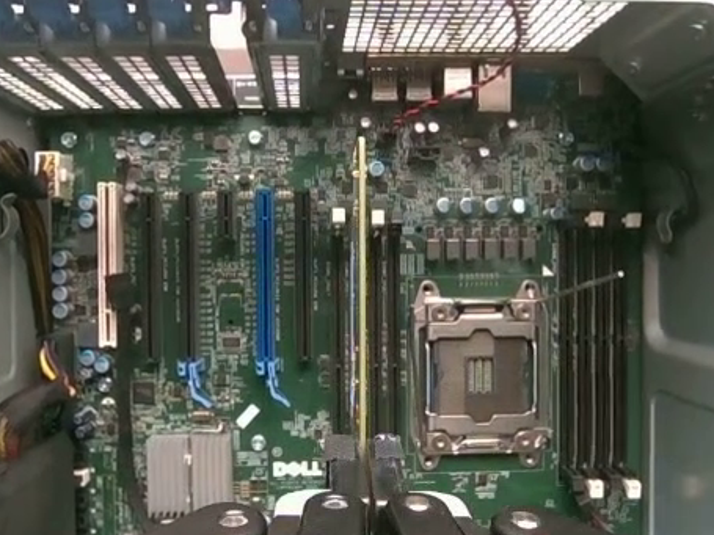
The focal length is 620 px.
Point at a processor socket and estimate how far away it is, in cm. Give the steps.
Pixel: (479, 363)
Opposite edges: (480, 299), (482, 454)
Size in the image = √((482 − 480)² + (454 − 299)²) = 155 px
Actual size ≈ 8.4 cm
Depth = focal length × actual size / size in the image = 620 × 8.4 / 155 = 33.6 cm
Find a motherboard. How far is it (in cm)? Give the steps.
Pixel: (233, 223)
Opposite edges: (56, 320), (636, 304)
Size in the image = √((636 − 56)² + (320 − 304)²) = 580 px
Actual size ≈ 31.8 cm
Depth = focal length × actual size / size in the image = 620 × 31.8 / 580 = 34.0 cm
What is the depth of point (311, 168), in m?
0.336
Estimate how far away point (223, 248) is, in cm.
33.5
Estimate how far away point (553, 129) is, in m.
0.340
